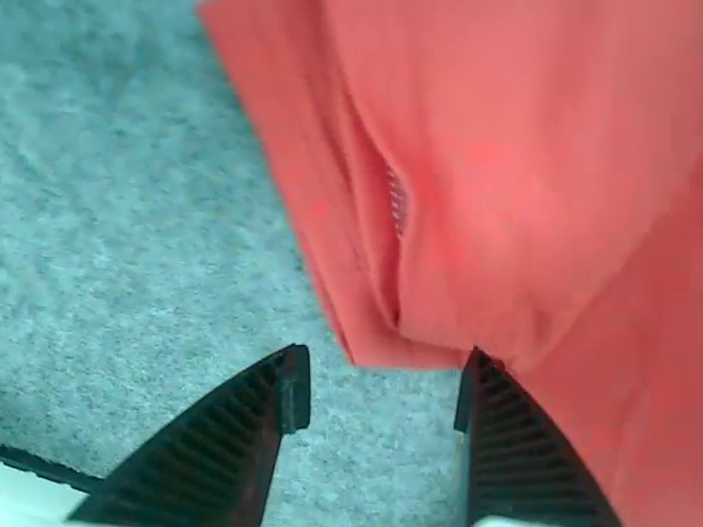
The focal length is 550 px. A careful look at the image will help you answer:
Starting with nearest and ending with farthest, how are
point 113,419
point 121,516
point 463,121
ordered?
point 121,516, point 463,121, point 113,419

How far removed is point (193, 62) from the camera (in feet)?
0.46

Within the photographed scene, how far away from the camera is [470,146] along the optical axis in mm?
136

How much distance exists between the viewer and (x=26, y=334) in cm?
19.6

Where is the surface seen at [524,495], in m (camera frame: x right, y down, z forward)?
(0.026, 0.036, 0.085)

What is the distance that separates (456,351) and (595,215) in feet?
0.17

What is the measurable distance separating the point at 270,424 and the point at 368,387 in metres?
0.09

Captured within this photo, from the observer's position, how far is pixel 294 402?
120 millimetres

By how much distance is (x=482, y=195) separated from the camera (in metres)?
0.14

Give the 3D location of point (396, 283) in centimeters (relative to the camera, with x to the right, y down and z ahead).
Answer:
(1.2, 0.5, 14.6)

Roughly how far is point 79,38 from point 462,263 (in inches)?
4.43

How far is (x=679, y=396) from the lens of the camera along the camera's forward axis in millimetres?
169

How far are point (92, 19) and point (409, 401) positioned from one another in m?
0.15

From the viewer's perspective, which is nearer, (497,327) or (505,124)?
(505,124)

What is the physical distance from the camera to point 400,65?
0.416 feet

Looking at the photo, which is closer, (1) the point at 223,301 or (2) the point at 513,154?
(2) the point at 513,154

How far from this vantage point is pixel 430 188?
137mm

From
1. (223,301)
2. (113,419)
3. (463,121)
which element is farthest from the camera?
(113,419)

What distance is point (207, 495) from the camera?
0.09 meters

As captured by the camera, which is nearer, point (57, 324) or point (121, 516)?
point (121, 516)

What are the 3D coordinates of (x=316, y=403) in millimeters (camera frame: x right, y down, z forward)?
(-13, 51, 199)

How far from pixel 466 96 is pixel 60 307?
0.15 meters

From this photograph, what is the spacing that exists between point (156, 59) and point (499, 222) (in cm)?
9.6
